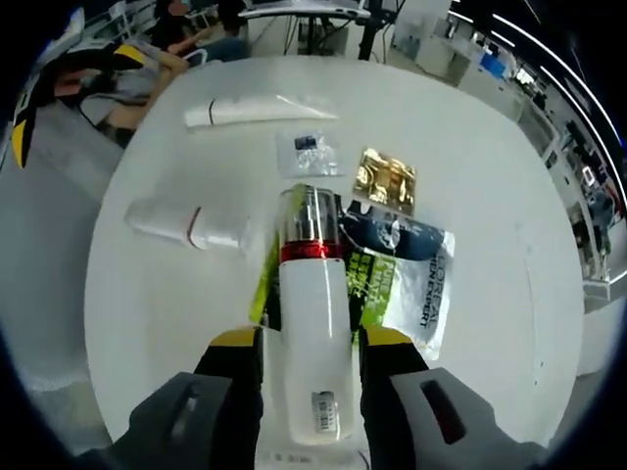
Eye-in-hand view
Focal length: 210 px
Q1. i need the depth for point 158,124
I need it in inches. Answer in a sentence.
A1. Point 158,124 is at a depth of 8.6 inches.

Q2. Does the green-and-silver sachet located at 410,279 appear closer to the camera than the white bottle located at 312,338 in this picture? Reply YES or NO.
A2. NO.

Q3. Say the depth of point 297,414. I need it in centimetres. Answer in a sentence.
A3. Point 297,414 sits 8.5 centimetres from the camera.

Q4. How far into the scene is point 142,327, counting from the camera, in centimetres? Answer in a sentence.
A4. Measured from the camera, point 142,327 is 12.1 centimetres away.

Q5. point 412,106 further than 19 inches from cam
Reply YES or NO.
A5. NO.

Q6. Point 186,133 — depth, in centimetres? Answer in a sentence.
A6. Point 186,133 is at a depth of 20.7 centimetres.

